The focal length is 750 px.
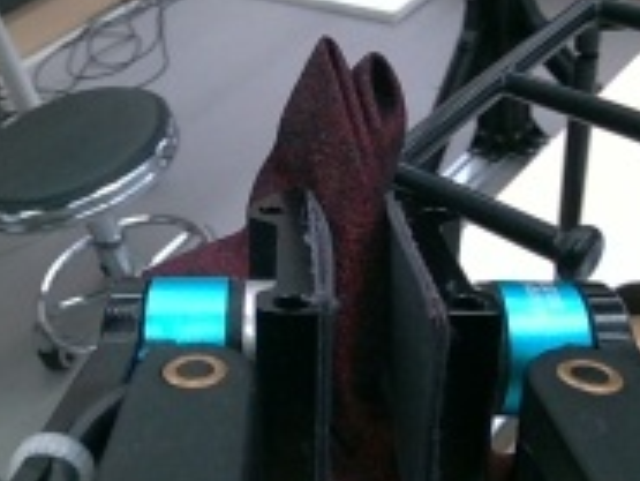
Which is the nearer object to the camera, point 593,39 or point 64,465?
point 64,465

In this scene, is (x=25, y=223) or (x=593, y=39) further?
(x=25, y=223)

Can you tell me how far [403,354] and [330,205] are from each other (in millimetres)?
27

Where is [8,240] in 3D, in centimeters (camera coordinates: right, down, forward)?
(-68.7, 0.0, 161.5)

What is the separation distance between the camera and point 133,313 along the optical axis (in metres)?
0.09

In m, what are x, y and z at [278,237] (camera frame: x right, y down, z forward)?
(-0.006, 0.000, 0.096)

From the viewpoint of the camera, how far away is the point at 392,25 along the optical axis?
2018 mm

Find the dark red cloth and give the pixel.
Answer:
(347, 126)

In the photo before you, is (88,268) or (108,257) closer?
(108,257)

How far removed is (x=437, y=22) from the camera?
6.486ft

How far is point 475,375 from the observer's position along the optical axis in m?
0.08

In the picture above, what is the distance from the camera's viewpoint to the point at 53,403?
4.095 ft

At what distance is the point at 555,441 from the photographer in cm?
6.5

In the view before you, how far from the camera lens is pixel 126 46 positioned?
2.27 meters

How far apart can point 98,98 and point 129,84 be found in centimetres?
99.7

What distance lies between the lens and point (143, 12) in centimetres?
243.7

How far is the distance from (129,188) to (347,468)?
0.93 metres

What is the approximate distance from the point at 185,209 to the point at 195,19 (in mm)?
976
